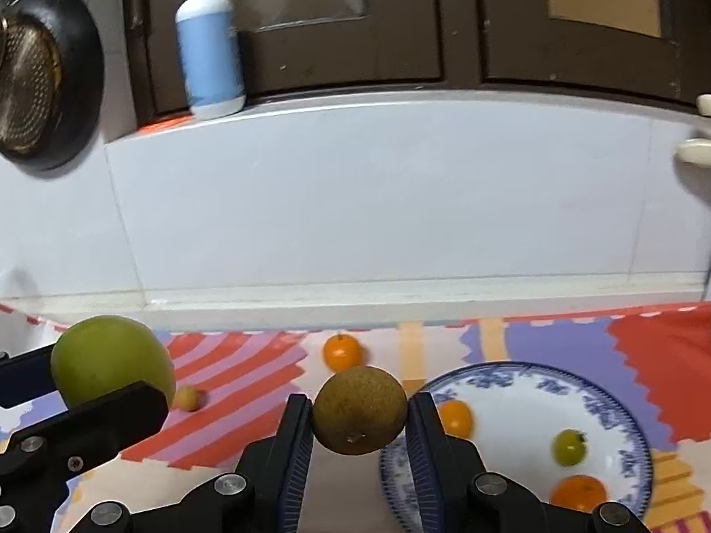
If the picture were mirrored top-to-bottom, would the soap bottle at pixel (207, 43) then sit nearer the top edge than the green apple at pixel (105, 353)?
no
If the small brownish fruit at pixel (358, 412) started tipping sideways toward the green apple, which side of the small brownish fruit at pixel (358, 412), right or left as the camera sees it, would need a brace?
left
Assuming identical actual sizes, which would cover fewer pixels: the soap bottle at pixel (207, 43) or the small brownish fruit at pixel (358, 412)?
the soap bottle
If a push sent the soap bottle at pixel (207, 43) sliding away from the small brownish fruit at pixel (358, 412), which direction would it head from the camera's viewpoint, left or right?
left
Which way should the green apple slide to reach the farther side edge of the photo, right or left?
right
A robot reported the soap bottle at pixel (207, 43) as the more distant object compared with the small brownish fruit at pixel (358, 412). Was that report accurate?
yes
